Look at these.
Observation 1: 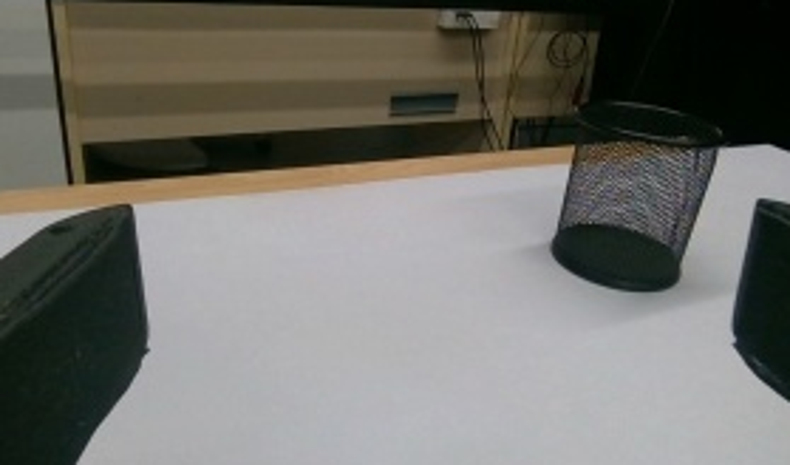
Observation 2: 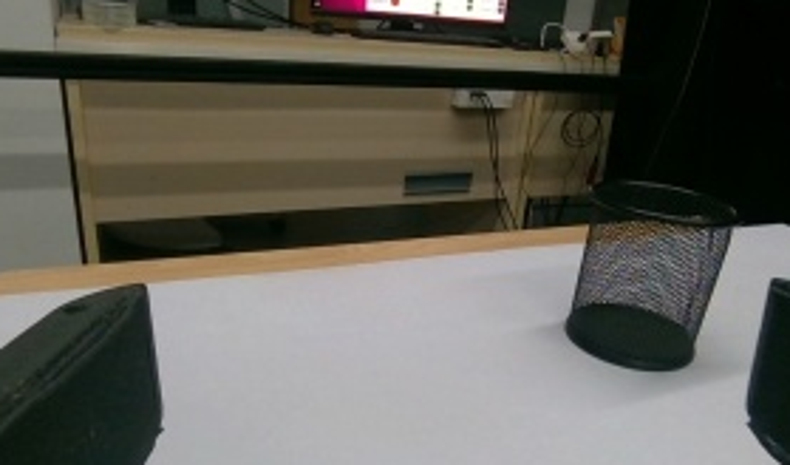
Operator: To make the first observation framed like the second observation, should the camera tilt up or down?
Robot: Up
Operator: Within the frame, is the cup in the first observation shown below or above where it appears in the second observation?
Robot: Above
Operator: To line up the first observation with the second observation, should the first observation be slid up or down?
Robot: Down
